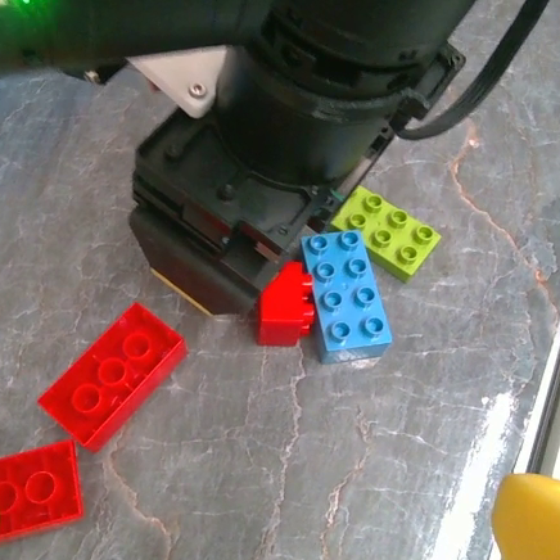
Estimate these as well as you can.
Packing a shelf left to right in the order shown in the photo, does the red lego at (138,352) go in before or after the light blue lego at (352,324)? before
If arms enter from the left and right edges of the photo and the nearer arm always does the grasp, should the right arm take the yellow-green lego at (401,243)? yes
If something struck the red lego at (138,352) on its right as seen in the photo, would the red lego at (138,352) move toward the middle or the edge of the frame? the edge
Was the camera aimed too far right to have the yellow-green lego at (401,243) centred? no
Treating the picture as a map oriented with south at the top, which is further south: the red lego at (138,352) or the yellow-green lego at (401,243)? the yellow-green lego
